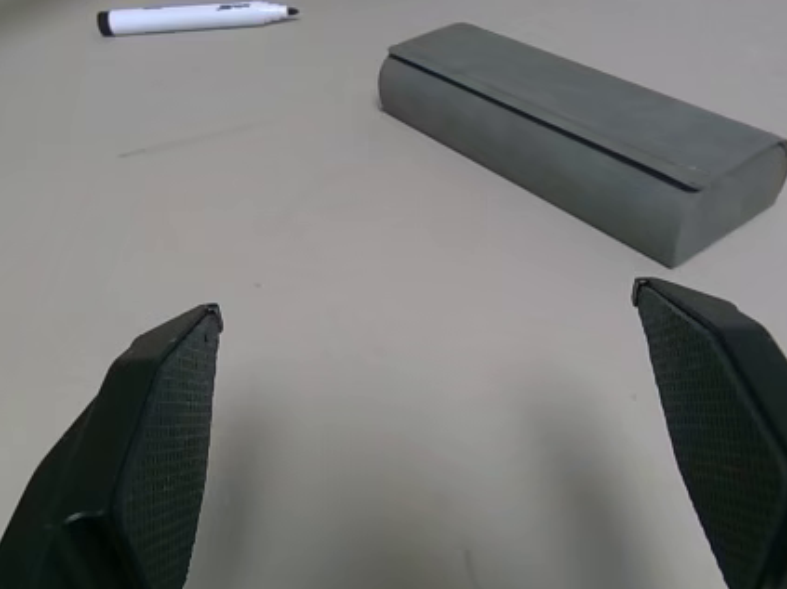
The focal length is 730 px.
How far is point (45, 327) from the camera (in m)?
0.221
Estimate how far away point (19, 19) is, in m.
0.445
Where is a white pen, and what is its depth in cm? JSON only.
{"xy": [142, 21], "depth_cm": 41.0}
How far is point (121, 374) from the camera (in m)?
0.101
